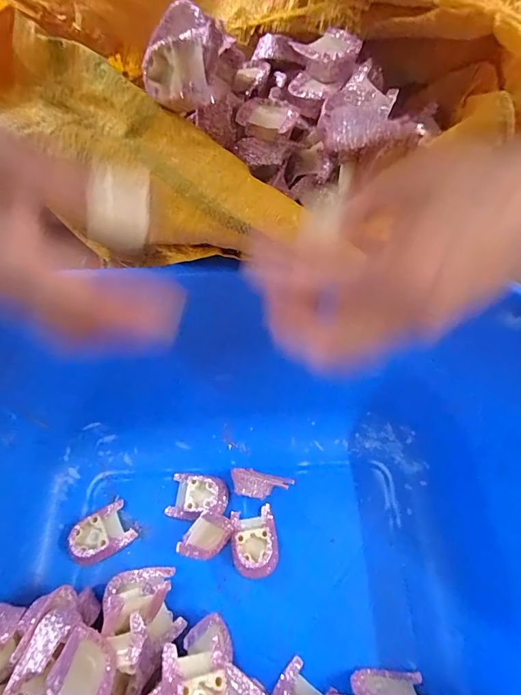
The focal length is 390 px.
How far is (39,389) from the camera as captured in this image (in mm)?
331

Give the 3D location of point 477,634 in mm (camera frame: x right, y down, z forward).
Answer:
(165, 218, 295)

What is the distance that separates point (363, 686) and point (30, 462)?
32.2cm

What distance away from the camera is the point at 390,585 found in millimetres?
338

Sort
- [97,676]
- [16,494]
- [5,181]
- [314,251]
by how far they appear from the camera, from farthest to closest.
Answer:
[16,494]
[97,676]
[314,251]
[5,181]

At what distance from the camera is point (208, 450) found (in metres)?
0.388

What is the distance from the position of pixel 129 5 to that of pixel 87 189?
0.288 m

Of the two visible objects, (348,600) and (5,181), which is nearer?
(5,181)

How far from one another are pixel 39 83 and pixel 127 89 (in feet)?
0.283

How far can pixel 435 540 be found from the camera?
1.109ft

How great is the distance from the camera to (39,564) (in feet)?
1.072

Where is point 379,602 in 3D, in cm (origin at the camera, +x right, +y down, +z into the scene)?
(10.2, 21.9, 33.3)

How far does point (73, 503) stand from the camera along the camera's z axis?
0.367m

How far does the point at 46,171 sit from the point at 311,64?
0.872 feet

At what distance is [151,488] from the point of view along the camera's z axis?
1.226ft

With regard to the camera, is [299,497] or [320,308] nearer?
[320,308]

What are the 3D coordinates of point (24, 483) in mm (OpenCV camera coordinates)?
(-205, 118, 336)

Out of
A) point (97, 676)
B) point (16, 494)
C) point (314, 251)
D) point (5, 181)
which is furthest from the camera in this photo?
point (16, 494)

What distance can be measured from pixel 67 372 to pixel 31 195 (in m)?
0.222

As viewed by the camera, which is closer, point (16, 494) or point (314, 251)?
point (314, 251)

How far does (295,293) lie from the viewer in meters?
0.184

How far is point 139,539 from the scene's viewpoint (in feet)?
1.146

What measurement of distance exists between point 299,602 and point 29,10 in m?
0.492
